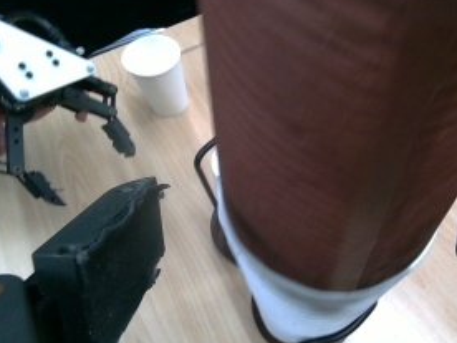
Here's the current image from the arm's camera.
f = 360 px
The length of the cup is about 11 centimeters.
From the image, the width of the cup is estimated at 6 centimeters.
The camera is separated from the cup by 49 centimeters.
